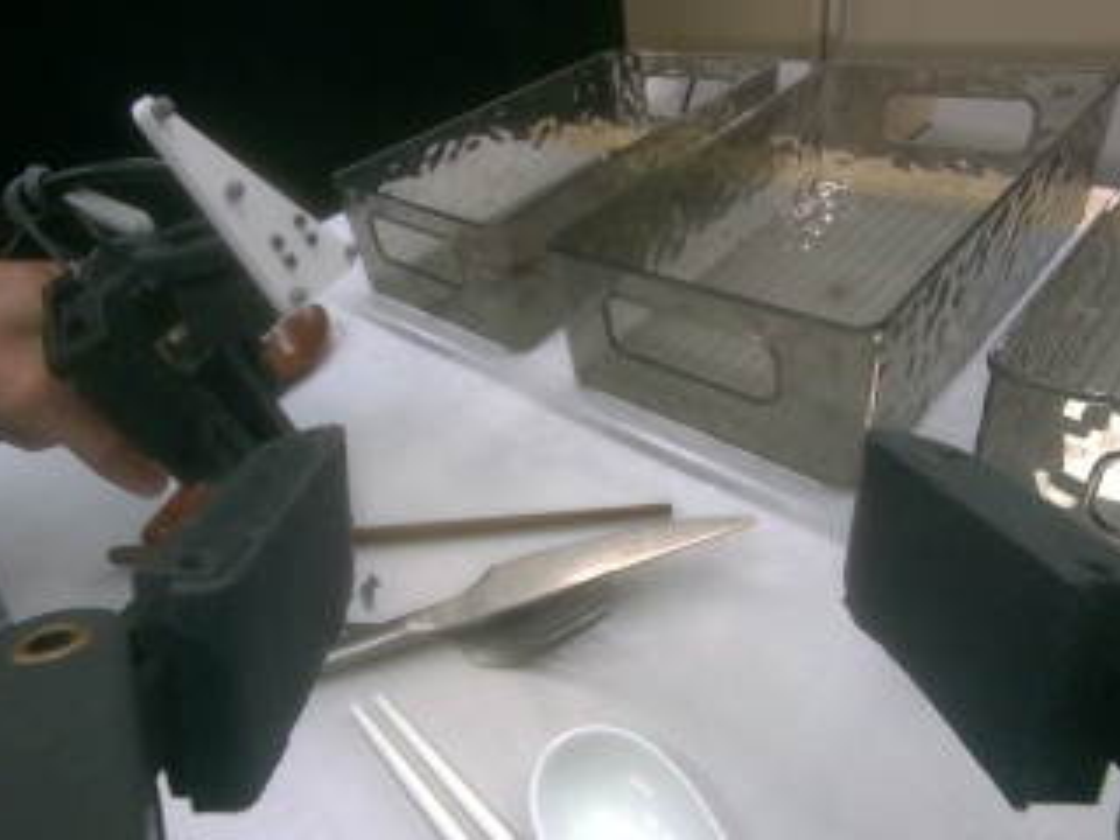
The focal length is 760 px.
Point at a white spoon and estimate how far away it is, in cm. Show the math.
Pixel: (610, 792)
Edges: (533, 782), (687, 782)
Size in the image = 687 - 533 = 154 px
Actual size ≈ 4.2 cm
Depth = focal length × actual size / size in the image = 760 × 4.2 / 154 = 20.7 cm
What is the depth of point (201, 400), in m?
0.265
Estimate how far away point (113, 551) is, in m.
0.343
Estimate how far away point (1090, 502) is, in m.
0.221
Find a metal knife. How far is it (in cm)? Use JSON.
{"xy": [530, 579], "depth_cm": 27.0}
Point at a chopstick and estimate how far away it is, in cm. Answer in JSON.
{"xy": [453, 803], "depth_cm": 22.9}
